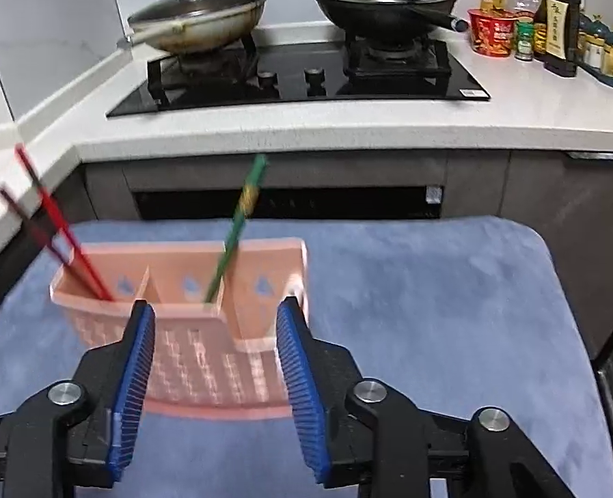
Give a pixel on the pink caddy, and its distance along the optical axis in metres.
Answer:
(211, 351), 0.289 metres

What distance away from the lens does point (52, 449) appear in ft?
0.190

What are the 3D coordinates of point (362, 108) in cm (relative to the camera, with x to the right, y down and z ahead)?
(10.3, -23.8, 70.1)

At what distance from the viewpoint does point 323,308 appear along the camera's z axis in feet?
1.460

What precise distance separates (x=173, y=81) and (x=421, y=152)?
1.824 ft

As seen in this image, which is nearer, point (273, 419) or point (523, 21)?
point (273, 419)

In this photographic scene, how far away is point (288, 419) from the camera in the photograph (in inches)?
13.87

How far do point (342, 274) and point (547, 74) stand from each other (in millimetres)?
777

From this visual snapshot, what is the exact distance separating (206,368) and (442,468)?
25.5 cm

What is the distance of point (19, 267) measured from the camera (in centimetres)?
55.9

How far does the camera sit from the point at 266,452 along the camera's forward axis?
328mm

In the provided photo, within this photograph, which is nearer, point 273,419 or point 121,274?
point 121,274

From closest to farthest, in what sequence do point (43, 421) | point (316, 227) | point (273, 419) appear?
point (43, 421), point (273, 419), point (316, 227)

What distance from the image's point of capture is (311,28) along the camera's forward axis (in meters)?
1.058

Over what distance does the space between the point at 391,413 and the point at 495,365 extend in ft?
1.153

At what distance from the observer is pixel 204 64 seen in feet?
2.865

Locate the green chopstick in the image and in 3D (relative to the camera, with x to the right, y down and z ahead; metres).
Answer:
(235, 227), at (-0.050, -0.015, 0.295)

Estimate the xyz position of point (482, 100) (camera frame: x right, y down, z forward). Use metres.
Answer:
(0.338, -0.259, 0.704)

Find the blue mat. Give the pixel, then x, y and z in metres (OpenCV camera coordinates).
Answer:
[416, 316], at (0.116, 0.071, 0.429)

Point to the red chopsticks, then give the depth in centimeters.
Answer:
[65, 232], 29.7 centimeters

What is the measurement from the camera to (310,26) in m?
1.056
